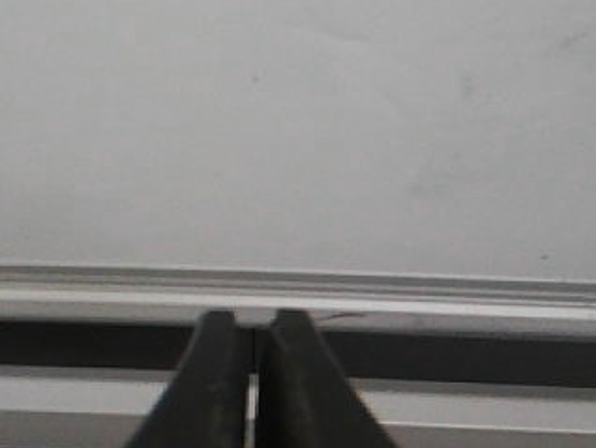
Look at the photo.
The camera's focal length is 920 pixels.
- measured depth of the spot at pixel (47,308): 0.282 m.
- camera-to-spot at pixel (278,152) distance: 0.252 m.
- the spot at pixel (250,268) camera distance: 0.276 m.
